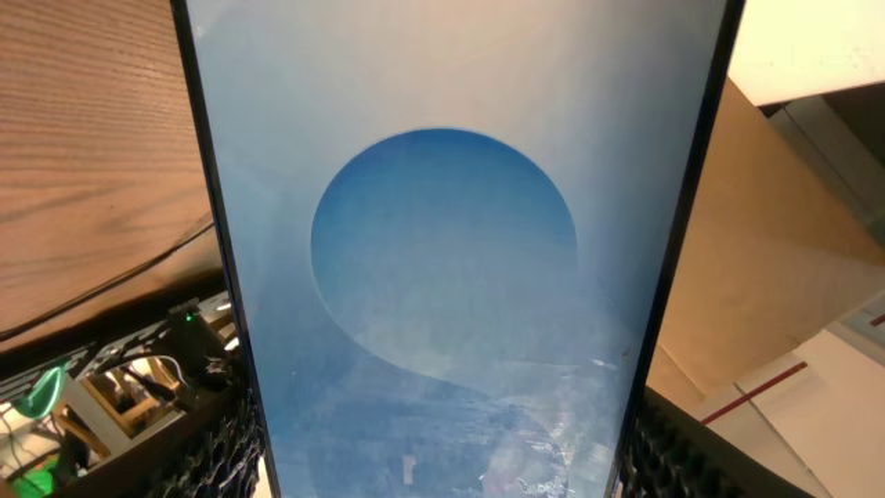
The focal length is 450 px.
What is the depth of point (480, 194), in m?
0.075
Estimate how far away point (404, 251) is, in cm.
7.8
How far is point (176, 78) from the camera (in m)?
0.237
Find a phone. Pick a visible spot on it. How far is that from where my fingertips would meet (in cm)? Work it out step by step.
Where the fingertips would meet: at (441, 408), depth ≈ 9.5 cm
Phone: at (452, 143), depth ≈ 7.2 cm
Ahead = object depth − fingertip depth = 7.2 − 9.5 = -2.3 cm
Right of the fingertips ≈ 0.2 cm
Down from the fingertips ≈ -5.1 cm
Distance = √(ahead² + right² + down²) = √((-2.3)² + 0.2² + (-5.1)²) = 5.6 cm
